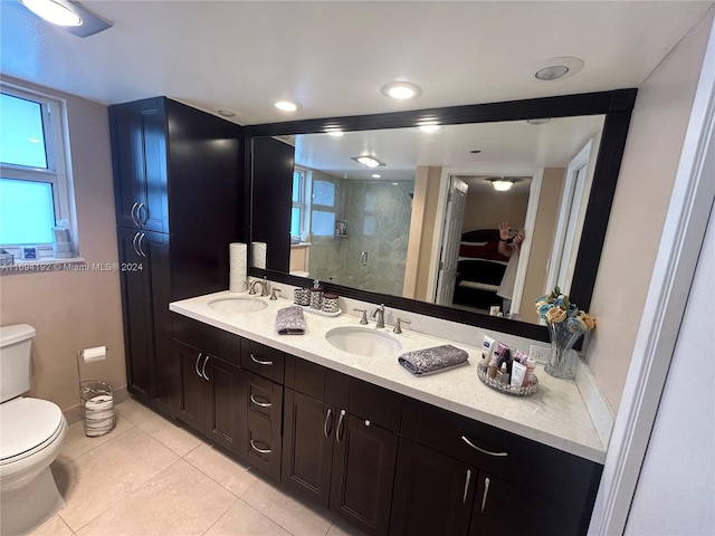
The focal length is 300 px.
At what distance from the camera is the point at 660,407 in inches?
29.8

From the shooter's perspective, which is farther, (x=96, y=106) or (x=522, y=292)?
(x=96, y=106)

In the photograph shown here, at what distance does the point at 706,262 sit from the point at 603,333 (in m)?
0.53

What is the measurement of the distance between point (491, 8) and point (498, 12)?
0.10 feet

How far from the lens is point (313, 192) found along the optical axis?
207 cm

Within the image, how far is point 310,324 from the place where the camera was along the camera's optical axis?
1702mm

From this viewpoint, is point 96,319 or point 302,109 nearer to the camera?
point 302,109

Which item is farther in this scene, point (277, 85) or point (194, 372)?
point (194, 372)

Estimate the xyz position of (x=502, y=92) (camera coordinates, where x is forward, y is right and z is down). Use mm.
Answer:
(1287, 627, -763)

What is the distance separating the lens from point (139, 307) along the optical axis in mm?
2068

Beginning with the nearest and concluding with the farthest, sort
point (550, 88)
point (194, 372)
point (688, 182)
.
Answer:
point (688, 182)
point (550, 88)
point (194, 372)

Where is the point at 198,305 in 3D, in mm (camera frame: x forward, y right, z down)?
(1867, -1001, 235)

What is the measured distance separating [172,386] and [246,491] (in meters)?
0.84

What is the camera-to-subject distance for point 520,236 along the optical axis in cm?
150

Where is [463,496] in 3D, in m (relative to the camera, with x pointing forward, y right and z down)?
(1.11, 0.40, 0.86)

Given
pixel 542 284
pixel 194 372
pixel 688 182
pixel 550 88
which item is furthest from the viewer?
pixel 194 372

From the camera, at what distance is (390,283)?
181 cm

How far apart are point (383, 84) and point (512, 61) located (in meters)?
0.51

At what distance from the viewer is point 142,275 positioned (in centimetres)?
199

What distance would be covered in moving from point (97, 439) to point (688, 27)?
3283 mm

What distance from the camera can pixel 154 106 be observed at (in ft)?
5.62

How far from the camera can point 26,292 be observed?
67.6 inches

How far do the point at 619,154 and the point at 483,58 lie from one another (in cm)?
70
